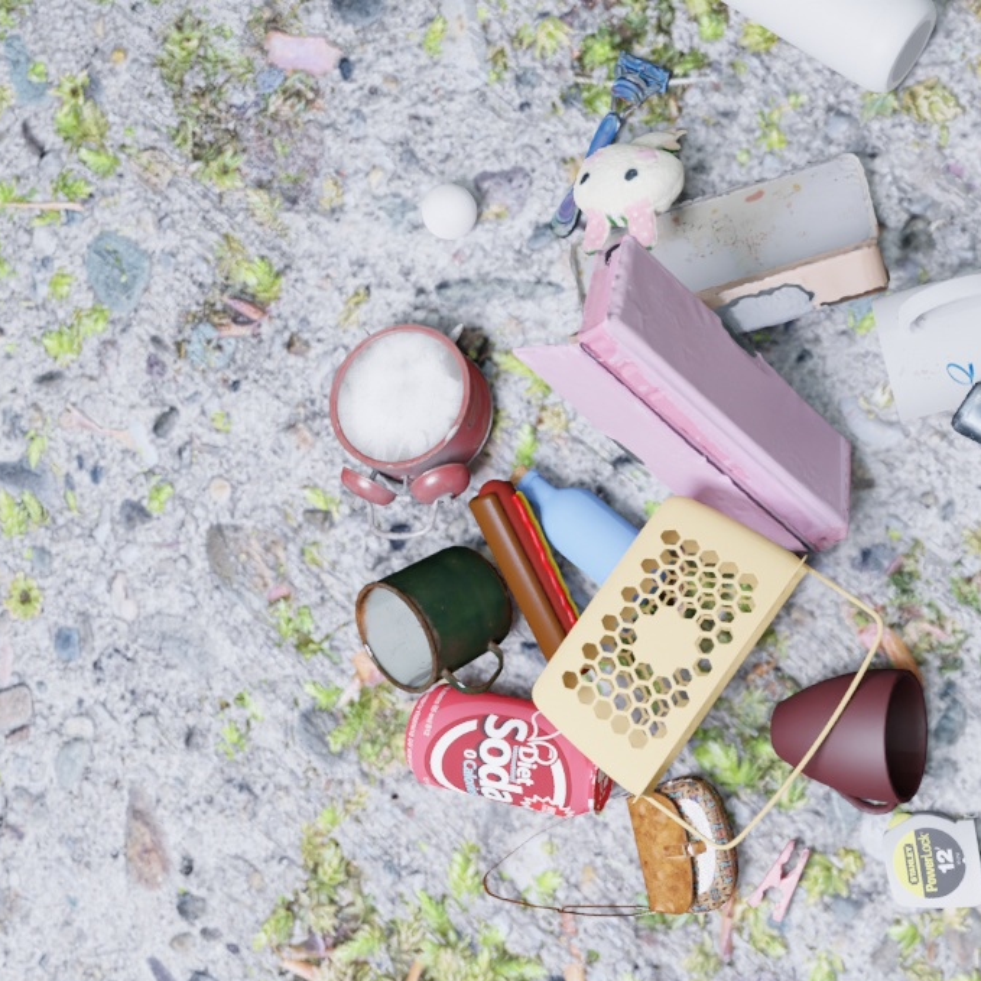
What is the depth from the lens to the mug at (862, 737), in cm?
88.9
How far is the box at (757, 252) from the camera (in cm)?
90.3
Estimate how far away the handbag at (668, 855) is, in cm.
95.0
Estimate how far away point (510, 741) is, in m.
0.909
